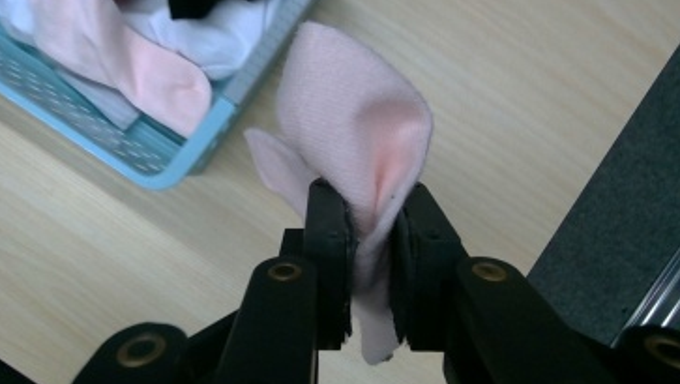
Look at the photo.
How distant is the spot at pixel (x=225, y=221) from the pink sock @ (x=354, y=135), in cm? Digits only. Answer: 22.8
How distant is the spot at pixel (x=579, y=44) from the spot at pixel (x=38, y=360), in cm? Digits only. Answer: 47.6
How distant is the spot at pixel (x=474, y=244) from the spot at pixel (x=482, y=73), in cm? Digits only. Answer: 13.0
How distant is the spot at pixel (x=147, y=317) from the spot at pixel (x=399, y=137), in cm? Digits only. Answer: 27.8
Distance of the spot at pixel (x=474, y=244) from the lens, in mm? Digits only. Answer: 313
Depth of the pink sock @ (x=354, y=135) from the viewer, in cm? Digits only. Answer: 9.4
